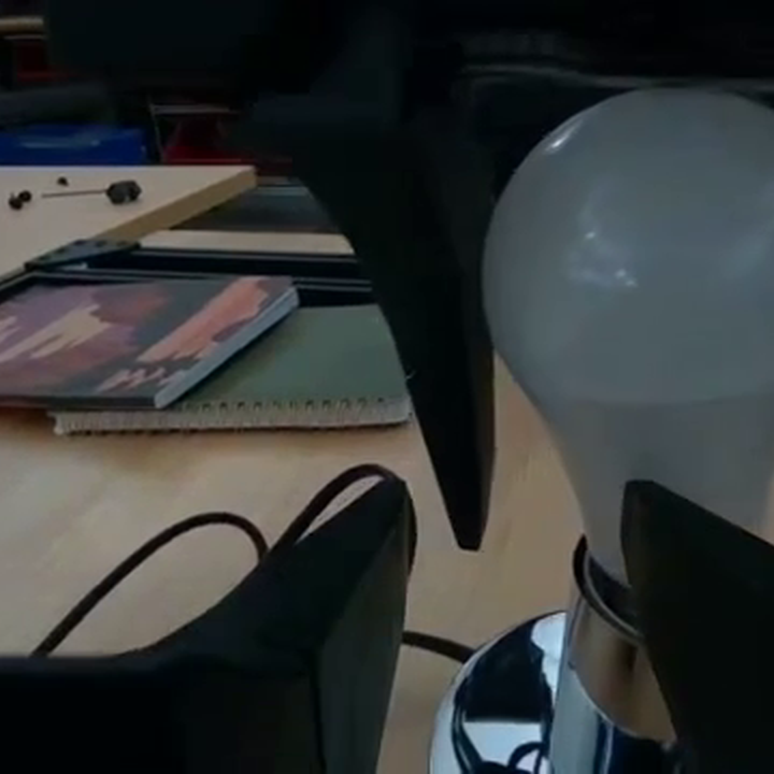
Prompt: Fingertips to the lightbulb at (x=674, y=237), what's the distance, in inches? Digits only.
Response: 2

